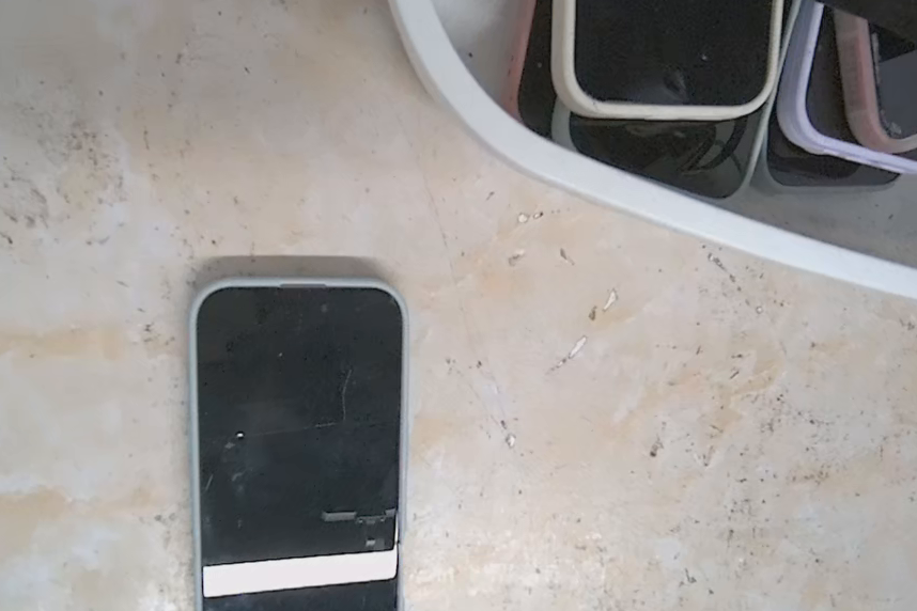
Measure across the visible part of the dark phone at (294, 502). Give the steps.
Real size ~ 7.0 cm
Edges: (196, 502), (400, 502)
Apparent size = 400 - 196 = 204 px
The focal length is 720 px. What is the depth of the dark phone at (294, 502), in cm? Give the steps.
Distance = focal length * real size / apparent size = 720 * 7.0 / 204 = 24.7 cm
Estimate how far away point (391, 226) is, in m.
0.25
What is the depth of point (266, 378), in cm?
23.9
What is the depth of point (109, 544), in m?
0.24
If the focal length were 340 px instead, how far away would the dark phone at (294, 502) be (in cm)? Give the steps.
Distance = focal length * real size / apparent size = 340 * 7.0 / 204 = 11.7 cm
